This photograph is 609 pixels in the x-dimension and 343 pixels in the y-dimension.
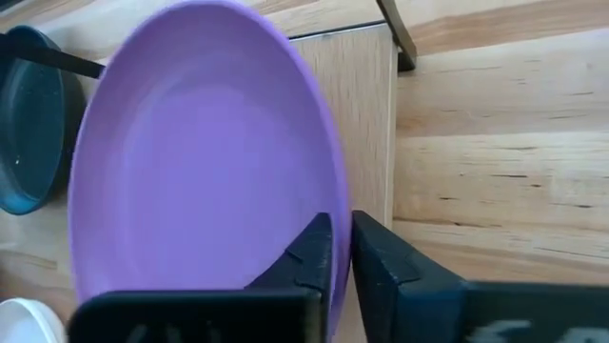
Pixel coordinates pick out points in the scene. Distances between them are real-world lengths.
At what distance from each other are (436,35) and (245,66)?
0.101m

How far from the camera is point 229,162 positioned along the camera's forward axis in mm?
150

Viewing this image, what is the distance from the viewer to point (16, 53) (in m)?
0.169

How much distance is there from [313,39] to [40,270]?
1.346 ft

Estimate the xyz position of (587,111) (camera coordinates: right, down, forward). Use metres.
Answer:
(0.121, -0.026, 0.134)

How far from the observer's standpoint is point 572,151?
136 millimetres

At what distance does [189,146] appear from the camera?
16.3 centimetres

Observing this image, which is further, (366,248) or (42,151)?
(42,151)

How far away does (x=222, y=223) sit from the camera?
0.503 ft

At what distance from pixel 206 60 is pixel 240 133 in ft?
0.129

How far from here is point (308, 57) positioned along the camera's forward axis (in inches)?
5.71

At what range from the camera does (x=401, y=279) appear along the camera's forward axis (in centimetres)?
6.1

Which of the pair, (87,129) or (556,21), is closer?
(556,21)

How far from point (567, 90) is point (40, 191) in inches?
17.77

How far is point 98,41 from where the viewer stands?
29.5 cm

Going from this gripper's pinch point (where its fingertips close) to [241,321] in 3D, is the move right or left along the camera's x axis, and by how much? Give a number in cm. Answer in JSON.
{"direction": "left", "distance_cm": 1.8}

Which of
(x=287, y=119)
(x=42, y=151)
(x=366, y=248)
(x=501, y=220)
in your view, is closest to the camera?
(x=366, y=248)

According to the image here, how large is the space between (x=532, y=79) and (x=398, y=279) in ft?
0.442

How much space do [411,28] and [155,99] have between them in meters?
0.146

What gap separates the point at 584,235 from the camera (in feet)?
0.440

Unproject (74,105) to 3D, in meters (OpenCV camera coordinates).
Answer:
(-0.225, -0.063, 0.290)

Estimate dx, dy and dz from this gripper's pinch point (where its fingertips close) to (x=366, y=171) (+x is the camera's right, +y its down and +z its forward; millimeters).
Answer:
(13, -19, 23)

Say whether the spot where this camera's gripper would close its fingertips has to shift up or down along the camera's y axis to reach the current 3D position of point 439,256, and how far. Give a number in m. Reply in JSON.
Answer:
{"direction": "down", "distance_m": 0.026}

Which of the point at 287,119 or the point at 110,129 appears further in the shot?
the point at 110,129

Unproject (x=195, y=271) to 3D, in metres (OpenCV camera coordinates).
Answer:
(-0.060, 0.052, 0.160)

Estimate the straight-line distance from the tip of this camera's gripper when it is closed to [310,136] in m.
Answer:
0.036

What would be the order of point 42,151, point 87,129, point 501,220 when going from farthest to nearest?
point 42,151 > point 87,129 > point 501,220
